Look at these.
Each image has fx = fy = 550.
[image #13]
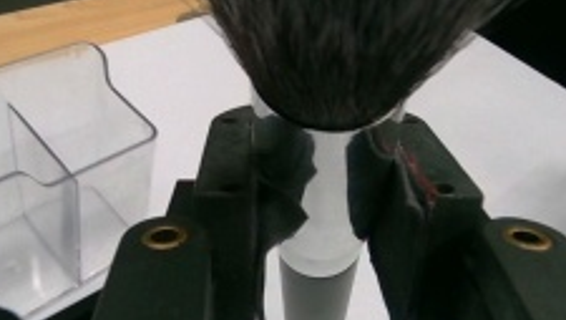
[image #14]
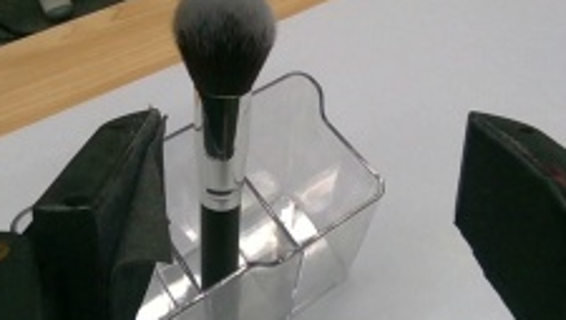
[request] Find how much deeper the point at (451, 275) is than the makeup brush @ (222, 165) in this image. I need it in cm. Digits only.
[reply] 8.7
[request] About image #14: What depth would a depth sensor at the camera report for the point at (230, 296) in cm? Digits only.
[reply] 18.9
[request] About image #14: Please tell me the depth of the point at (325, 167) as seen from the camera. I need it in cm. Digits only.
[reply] 24.9
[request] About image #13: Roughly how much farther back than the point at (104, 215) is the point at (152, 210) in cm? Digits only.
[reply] 6.9
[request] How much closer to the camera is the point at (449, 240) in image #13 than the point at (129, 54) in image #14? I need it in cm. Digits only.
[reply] 31.3
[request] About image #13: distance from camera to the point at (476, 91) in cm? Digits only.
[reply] 50.0
